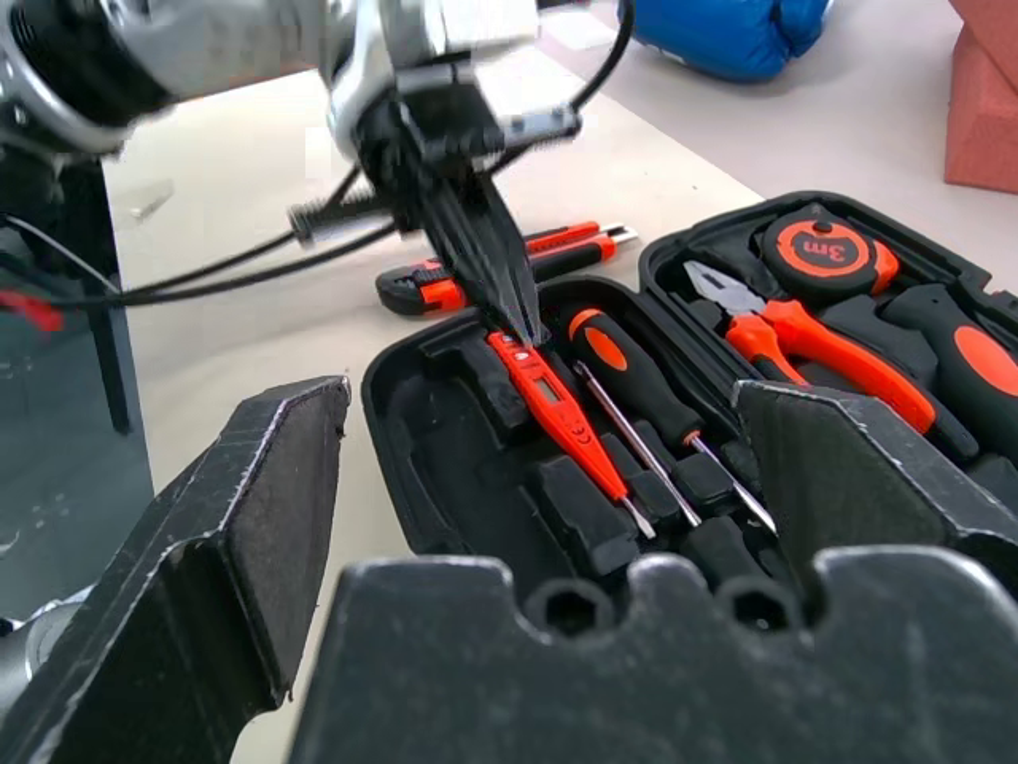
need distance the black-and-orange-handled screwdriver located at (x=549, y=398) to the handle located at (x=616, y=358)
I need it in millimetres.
37
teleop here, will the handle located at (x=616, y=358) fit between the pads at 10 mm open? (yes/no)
no
